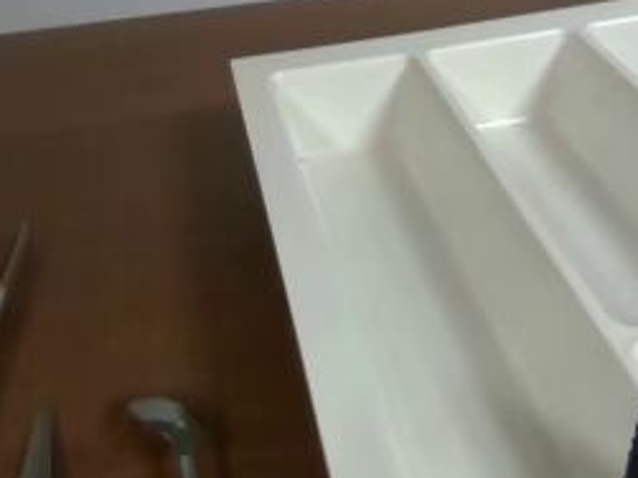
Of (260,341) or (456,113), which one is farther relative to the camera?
(456,113)

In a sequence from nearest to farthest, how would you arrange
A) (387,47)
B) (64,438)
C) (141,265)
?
1. (64,438)
2. (141,265)
3. (387,47)

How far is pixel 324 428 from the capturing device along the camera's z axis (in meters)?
0.236

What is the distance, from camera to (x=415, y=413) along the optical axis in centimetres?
30.4

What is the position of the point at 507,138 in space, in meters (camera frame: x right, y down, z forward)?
(0.096, -0.053, 0.437)

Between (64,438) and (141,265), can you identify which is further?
(141,265)

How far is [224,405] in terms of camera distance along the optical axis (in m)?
0.309

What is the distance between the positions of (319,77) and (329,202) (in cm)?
6.3

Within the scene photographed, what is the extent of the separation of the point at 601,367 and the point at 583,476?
38 mm

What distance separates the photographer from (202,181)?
42.1 centimetres

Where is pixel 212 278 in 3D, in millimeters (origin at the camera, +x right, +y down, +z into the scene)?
(-48, 17, 363)

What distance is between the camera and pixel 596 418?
0.273 meters

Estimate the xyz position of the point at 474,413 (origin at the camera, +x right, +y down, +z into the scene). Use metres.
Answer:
(0.053, 0.060, 0.303)

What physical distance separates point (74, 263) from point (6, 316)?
0.133ft

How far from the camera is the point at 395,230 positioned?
384 millimetres

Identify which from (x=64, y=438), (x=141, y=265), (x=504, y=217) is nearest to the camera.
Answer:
(x=64, y=438)

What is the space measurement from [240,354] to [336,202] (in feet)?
0.345

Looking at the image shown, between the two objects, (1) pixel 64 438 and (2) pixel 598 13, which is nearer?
(1) pixel 64 438

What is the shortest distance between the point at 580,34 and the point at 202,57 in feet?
0.776

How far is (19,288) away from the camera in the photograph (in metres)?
0.364

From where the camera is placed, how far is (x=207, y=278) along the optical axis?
0.363 meters

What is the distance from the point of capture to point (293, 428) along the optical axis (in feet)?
0.983

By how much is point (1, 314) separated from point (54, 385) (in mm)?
53
